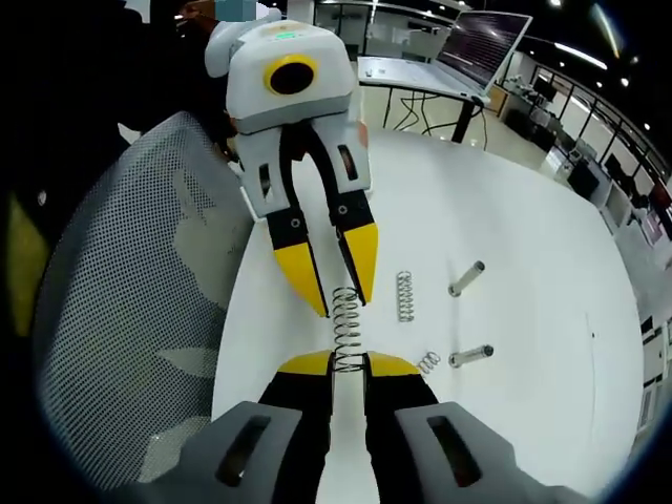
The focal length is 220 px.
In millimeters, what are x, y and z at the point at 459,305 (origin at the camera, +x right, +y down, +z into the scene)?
(130, 55, 222)

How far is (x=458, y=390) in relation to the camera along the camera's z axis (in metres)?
0.170

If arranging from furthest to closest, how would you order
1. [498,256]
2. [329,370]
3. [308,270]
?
[498,256] > [308,270] > [329,370]

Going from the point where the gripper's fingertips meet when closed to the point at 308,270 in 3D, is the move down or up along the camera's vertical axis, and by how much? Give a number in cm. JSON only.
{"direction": "up", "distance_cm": 5.3}

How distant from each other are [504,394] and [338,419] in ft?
0.601

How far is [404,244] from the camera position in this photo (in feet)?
0.865

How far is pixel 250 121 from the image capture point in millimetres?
107

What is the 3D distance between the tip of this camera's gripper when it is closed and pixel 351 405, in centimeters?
8.1

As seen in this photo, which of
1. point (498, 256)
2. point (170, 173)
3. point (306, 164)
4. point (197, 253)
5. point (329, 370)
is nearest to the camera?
point (329, 370)

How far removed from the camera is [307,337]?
7.79 inches

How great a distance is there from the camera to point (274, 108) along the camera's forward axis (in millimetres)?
103

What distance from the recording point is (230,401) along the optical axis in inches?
6.11

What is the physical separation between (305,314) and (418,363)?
12.1cm

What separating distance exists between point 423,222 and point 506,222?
0.174 meters

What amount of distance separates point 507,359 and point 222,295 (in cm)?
34.6

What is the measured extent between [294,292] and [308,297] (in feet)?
0.327

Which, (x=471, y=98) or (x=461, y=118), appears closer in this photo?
(x=471, y=98)

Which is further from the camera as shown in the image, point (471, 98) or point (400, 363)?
point (471, 98)

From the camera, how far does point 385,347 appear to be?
0.643 ft

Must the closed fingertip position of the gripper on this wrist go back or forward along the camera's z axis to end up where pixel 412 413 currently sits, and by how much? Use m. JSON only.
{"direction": "back", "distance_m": 0.072}

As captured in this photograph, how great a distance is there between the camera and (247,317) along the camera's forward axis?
0.204m

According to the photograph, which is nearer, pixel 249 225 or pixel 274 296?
pixel 274 296

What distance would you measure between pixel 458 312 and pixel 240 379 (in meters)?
0.234

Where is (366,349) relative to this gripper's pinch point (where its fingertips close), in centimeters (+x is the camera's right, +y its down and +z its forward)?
(1.8, 2.5, 6.9)

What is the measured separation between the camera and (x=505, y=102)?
2663 mm

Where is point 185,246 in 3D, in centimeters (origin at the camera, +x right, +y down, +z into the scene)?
(-16.3, -1.0, 18.6)

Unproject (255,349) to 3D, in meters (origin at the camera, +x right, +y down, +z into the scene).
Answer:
(-0.084, 0.089, 0.187)
